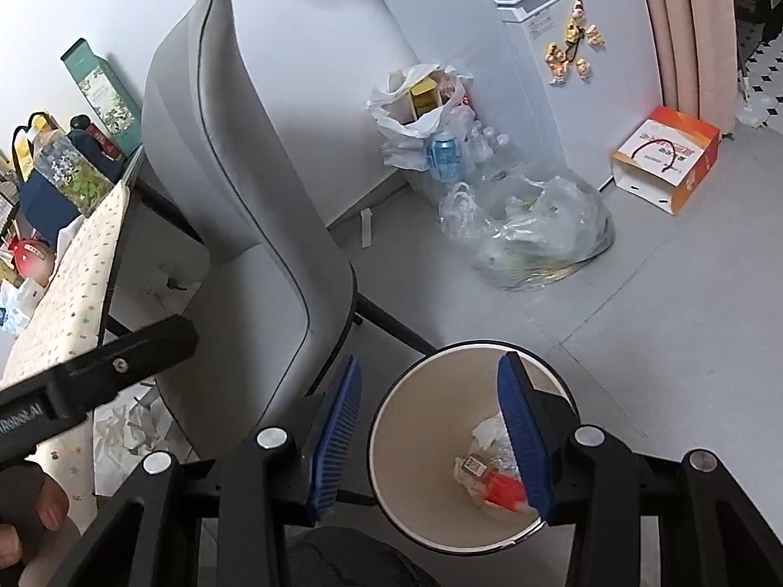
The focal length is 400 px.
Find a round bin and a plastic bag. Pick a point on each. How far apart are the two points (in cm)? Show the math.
Round bin: pixel (423, 425), depth ≈ 50.1 cm
Plastic bag: pixel (531, 226), depth ≈ 79.9 cm
Gap across the image ≈ 36.4 cm
Depth gap = 79.9 - 50.1 = 29.8 cm
Total distance = √(gap across the image² + depth gap²) = √(36.4² + 29.8²) = 47.0 cm
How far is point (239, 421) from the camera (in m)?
0.513
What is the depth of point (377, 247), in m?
1.259
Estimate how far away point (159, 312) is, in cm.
114.6
